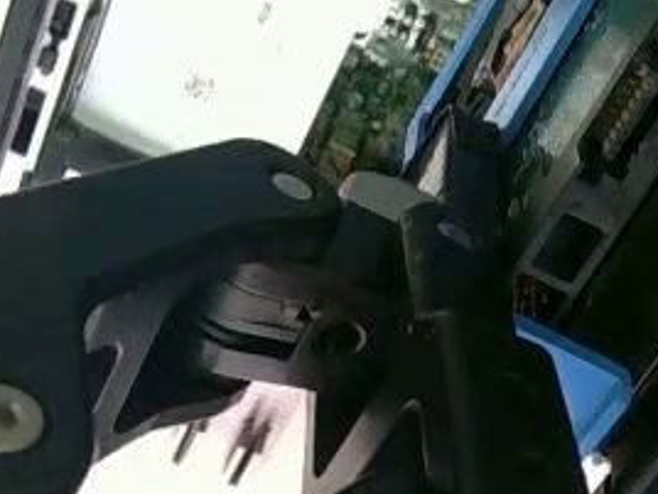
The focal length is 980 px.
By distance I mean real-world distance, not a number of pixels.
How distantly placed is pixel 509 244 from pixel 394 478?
2.14 inches

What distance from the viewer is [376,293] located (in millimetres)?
115

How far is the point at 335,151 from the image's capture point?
0.484 metres

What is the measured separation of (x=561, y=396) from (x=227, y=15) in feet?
0.861

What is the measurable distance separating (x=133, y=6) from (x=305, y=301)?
246 mm

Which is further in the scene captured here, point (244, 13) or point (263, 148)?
point (244, 13)

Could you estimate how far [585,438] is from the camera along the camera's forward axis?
128 mm

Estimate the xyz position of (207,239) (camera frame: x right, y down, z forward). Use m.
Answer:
(-0.012, -0.001, 0.100)

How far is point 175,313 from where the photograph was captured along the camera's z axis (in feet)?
0.353

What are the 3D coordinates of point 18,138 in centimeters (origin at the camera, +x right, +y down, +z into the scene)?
(-10.4, -3.7, 35.4)

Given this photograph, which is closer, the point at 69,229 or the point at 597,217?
the point at 69,229

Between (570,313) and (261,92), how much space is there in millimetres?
230

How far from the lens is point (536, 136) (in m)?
0.141

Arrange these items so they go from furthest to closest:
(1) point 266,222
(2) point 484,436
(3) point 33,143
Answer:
(3) point 33,143 > (1) point 266,222 > (2) point 484,436

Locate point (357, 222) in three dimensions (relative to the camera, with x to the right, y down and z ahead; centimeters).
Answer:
(0.4, -0.3, 11.9)

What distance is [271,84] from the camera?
34.2 cm

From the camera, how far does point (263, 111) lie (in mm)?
347

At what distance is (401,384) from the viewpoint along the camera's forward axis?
0.331ft

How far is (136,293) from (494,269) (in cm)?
4.3

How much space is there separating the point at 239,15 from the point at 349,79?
0.161 metres

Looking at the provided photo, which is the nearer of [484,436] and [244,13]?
[484,436]

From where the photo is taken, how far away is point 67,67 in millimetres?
342

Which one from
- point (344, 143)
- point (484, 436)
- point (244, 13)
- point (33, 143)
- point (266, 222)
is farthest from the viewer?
point (344, 143)
